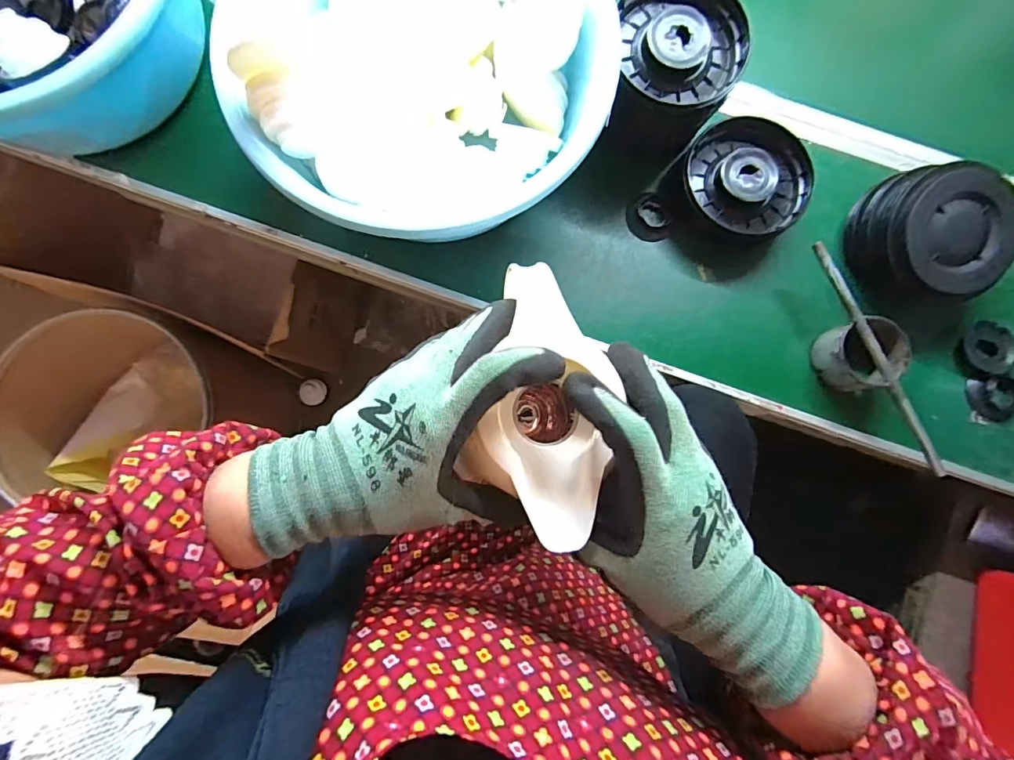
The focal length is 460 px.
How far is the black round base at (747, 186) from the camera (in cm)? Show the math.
Opposite edges: (681, 178), (814, 178)
Real size ≈ 16.0 cm
Size in pixels = 814 − 681 = 133 px
Distance = focal length × real size ÷ size in pixels = 460 × 16.0 ÷ 133 = 55.3 cm
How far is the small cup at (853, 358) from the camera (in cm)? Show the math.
Opposite edges: (809, 354), (911, 354)
Real size ≈ 11.9 cm
Size in pixels = 911 − 809 = 102 px
Distance = focal length × real size ÷ size in pixels = 460 × 11.9 ÷ 102 = 53.7 cm
